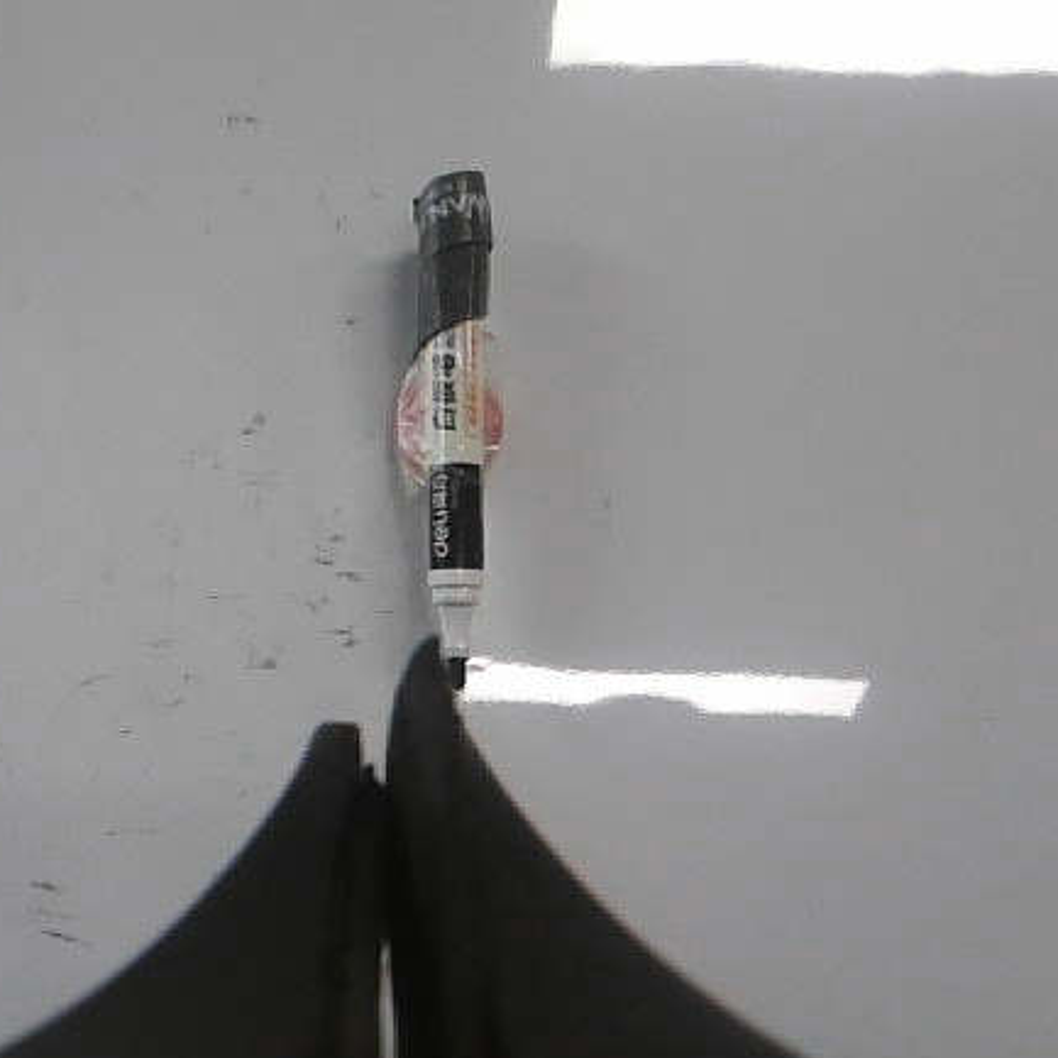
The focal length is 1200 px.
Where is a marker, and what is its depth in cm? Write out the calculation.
Location: (450, 208)
Endpoints: (445, 663), (452, 174)
Apparent size = √((452 − 445)² + (663 − 174)²) = 489 px
True size ≈ 13.1 cm
Distance = focal length × true size / apparent size = 1200 × 13.1 / 489 = 32.1 cm
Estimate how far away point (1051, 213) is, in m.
0.352
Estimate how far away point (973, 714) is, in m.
0.328
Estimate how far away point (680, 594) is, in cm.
33.3
